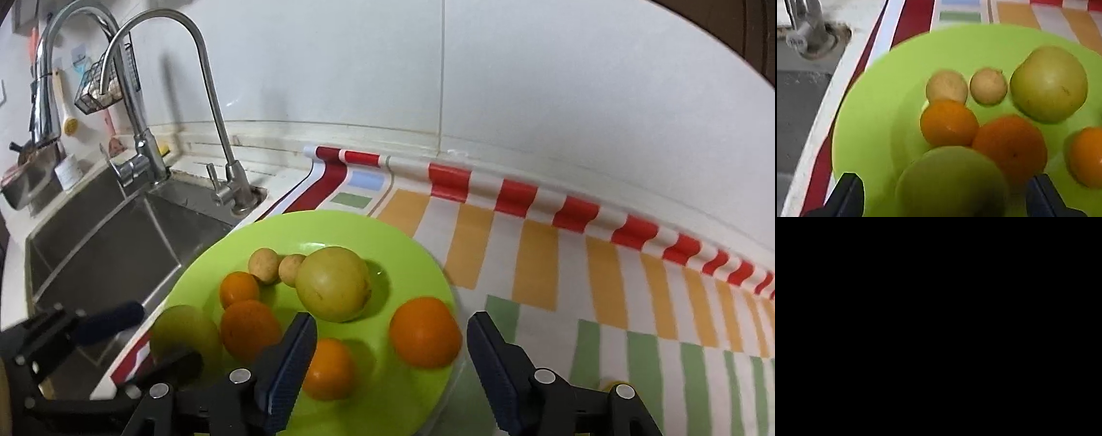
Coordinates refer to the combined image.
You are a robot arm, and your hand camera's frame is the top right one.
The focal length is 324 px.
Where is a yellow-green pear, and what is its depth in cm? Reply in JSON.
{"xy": [1049, 84], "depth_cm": 18.7}
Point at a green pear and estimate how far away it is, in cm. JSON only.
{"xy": [951, 202], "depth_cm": 11.8}
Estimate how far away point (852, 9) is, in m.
0.332
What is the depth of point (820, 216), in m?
0.087
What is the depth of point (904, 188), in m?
0.128
